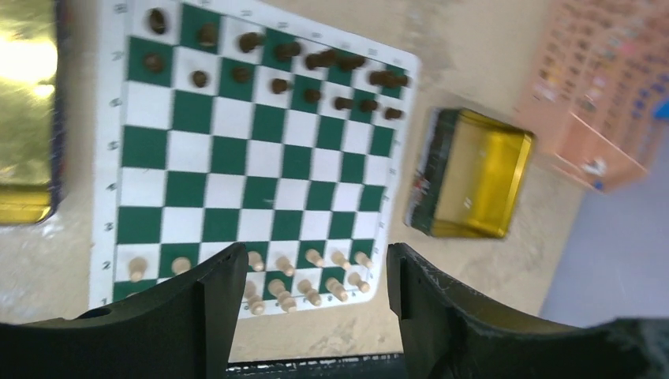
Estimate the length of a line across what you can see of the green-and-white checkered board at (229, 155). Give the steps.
Physical size ≈ 32.9 cm
Edges: (96, 151), (399, 162)
Size in the image = sqrt((399 - 96)^2 + (162 - 151)^2) = 303 px
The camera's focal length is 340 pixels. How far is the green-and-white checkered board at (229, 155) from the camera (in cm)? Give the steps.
Depth = focal length * physical size / size in the image = 340 * 32.9 / 303 = 36.9 cm
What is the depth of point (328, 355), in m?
0.471
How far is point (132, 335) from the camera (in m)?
0.063
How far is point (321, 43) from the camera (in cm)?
36.1
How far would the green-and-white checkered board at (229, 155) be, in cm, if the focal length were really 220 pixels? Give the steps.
Depth = focal length * physical size / size in the image = 220 * 32.9 / 303 = 23.9 cm
